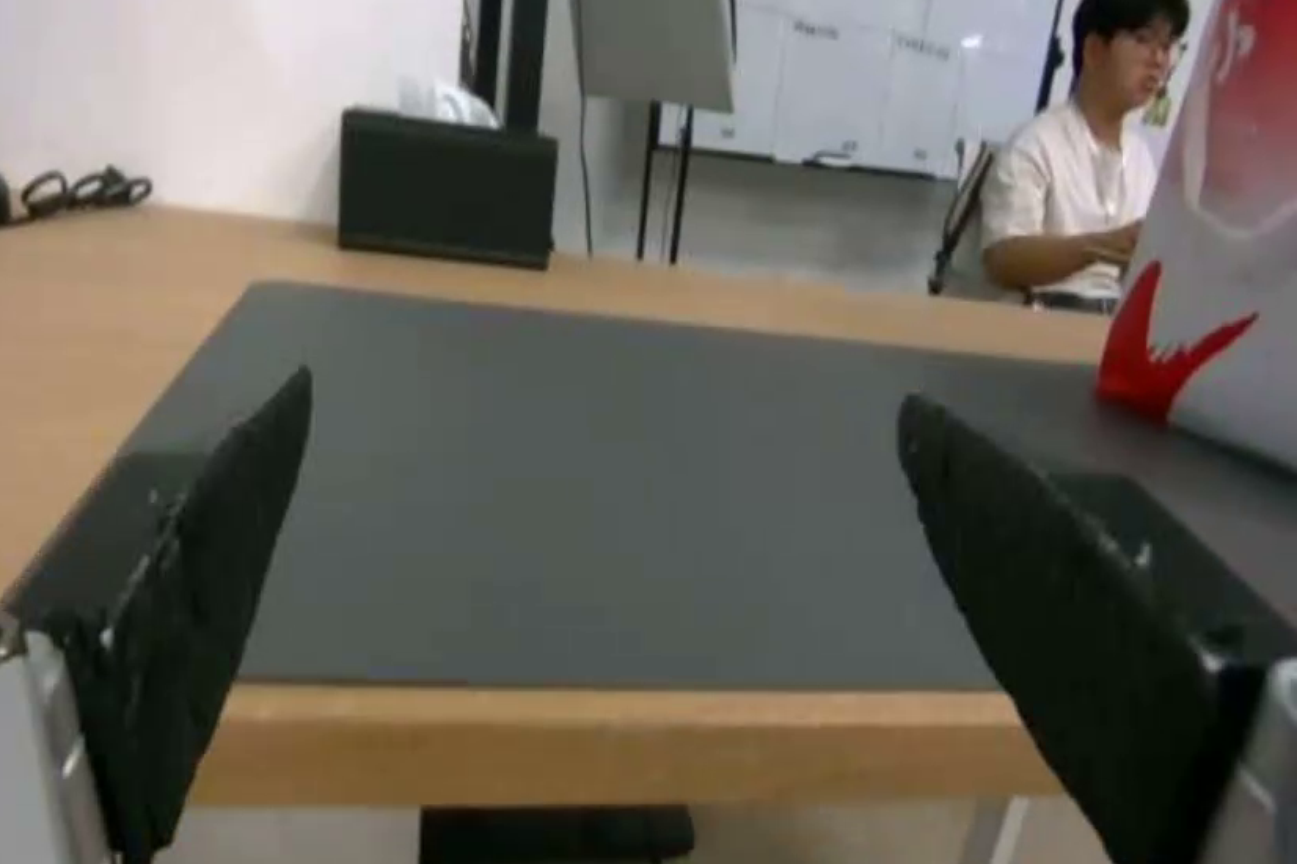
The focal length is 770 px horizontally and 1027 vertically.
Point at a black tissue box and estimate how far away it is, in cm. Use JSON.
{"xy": [431, 189], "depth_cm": 72.1}
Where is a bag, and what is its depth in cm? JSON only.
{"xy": [1200, 354], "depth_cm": 52.3}
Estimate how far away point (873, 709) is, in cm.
26.2
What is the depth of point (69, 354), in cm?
41.5
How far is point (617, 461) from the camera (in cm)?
39.0
